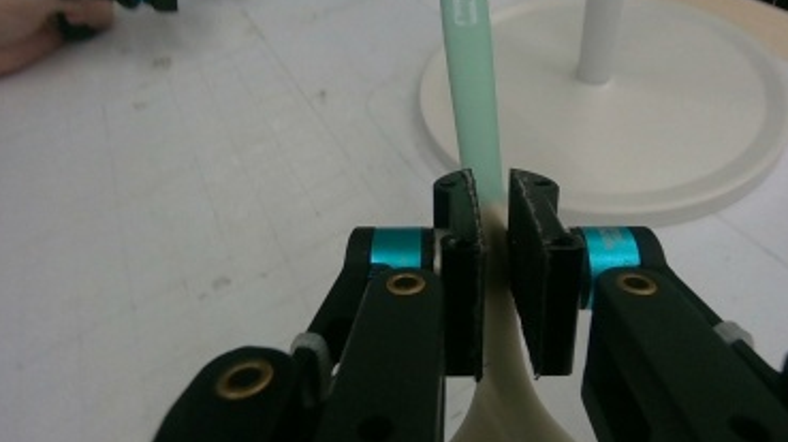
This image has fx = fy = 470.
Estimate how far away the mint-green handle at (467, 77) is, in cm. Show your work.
Actual span ≈ 1.2 cm
Edge pixels: (449, 79), (493, 75)
Apparent span = √((493 − 449)² + (79 − 75)²) = 44 px
Distance from the camera = focal length × actual span / apparent span = 470 × 1.2 / 44 = 12.8 cm
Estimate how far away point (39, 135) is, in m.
0.320
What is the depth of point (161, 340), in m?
0.204
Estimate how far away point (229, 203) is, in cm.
25.5
